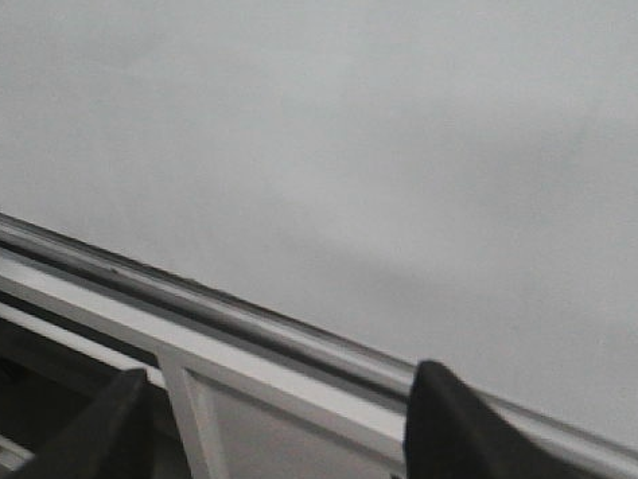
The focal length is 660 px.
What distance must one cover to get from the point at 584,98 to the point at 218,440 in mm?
340

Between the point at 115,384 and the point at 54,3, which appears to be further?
the point at 54,3

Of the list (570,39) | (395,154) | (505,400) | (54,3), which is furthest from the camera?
(505,400)

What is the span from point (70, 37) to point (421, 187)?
15.1 cm

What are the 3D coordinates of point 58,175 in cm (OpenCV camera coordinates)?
(-13.0, -3.2, 32.3)

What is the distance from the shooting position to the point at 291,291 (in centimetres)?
29.7

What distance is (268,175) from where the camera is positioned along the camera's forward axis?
25.8 cm

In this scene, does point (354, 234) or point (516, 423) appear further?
point (516, 423)

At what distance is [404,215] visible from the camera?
0.239m

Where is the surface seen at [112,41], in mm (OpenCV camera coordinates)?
(-79, -76, 250)

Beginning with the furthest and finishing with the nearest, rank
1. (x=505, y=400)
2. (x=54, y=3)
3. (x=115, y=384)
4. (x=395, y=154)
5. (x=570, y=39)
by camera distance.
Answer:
(x=505, y=400)
(x=54, y=3)
(x=395, y=154)
(x=570, y=39)
(x=115, y=384)

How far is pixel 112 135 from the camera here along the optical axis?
11.22 inches

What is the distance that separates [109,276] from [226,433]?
0.142 m

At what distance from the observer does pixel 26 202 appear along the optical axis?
352 mm

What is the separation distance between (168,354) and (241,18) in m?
0.224

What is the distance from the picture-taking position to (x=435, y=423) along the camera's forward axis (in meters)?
0.098

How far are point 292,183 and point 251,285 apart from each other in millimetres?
73

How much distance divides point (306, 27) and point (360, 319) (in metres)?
0.131

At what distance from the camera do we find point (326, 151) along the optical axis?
0.777 ft

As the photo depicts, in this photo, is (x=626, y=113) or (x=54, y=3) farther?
(x=54, y=3)

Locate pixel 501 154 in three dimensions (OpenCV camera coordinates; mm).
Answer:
(56, -26, 207)

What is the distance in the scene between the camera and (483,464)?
0.082m

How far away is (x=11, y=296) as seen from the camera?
0.458 m
